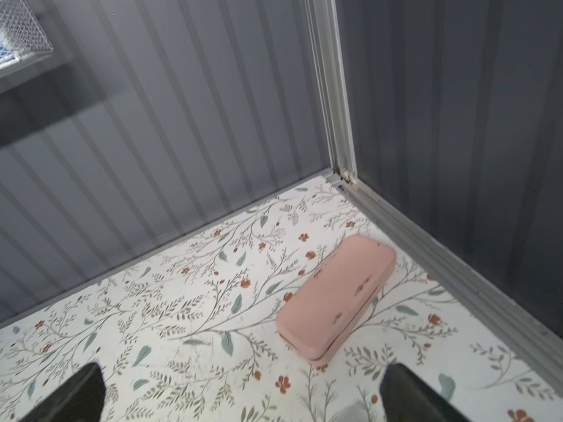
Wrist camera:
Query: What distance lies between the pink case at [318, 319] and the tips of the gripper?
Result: 240 mm
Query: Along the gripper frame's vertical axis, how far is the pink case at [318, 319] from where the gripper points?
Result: down: 146 mm
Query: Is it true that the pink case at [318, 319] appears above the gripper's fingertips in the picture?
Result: yes
